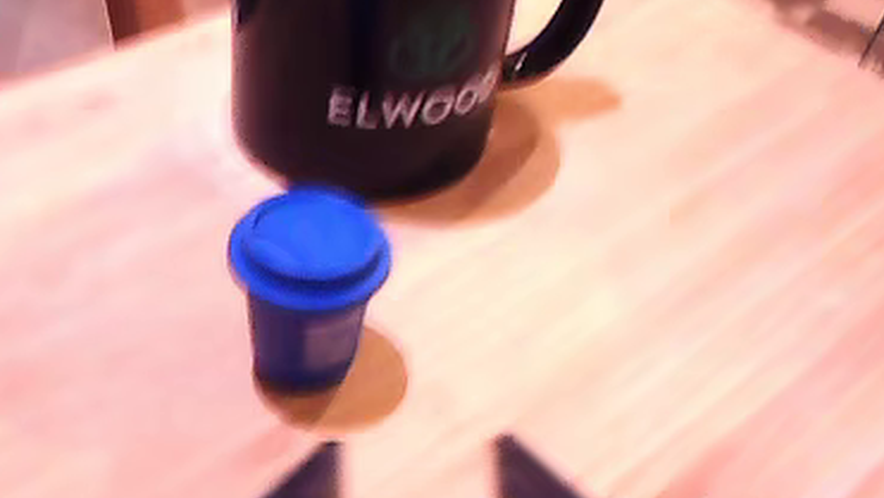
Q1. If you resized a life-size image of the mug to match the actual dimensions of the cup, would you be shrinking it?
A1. yes

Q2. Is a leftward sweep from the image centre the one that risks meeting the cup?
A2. yes

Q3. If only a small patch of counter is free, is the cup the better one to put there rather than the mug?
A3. yes

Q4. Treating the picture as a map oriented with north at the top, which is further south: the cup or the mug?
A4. the cup

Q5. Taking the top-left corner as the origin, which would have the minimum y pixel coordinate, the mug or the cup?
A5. the mug

